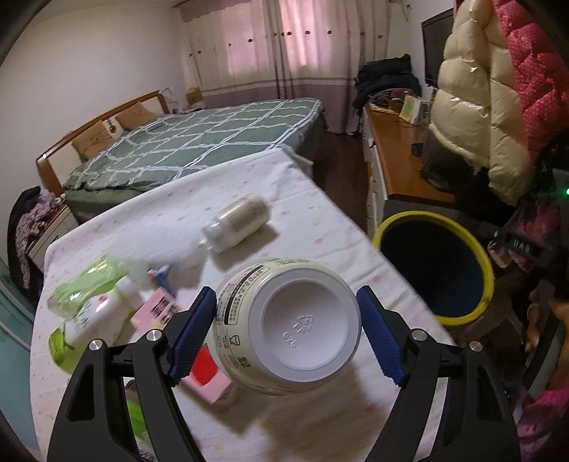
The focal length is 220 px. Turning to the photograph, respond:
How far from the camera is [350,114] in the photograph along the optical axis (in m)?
2.52

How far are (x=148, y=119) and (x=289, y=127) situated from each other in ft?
6.61

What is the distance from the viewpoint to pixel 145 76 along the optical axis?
1.98 meters

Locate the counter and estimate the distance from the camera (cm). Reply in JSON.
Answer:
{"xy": [321, 221], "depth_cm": 30.7}

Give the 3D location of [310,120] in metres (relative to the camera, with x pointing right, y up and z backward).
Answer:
(0.182, 0.782, -1.416)

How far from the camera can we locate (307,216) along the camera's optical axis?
31.7cm

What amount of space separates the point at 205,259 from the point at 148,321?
0.12 metres

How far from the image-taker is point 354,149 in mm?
2450

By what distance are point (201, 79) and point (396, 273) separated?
372.4 cm

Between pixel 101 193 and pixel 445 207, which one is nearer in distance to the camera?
pixel 445 207

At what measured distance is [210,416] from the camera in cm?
13.4

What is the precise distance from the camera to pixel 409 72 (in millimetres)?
1685

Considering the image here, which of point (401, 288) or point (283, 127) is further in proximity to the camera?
point (283, 127)

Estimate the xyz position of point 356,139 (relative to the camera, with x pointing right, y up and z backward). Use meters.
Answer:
(0.957, 1.223, -2.668)

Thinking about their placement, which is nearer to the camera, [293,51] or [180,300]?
[180,300]

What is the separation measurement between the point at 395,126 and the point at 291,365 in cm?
156.1

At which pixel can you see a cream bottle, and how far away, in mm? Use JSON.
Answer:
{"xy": [285, 327], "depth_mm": 89}

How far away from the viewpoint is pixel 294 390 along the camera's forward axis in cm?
7.9

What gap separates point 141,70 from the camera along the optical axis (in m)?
1.87

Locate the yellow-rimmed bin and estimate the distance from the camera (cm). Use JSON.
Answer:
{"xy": [434, 266], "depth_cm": 39.2}
